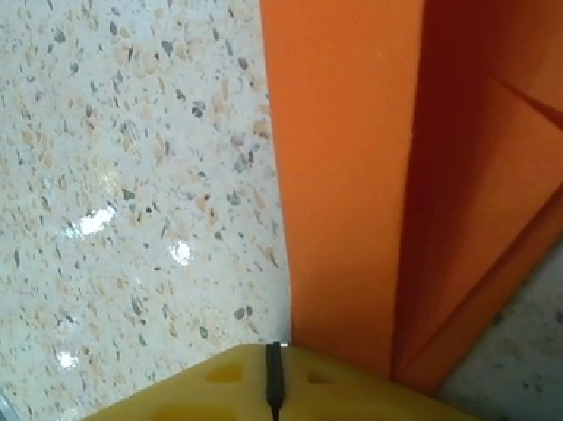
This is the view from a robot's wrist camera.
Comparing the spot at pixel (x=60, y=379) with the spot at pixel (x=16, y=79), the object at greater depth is the spot at pixel (x=60, y=379).
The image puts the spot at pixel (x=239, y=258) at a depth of ten centimetres.
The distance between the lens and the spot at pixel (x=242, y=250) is ten centimetres.
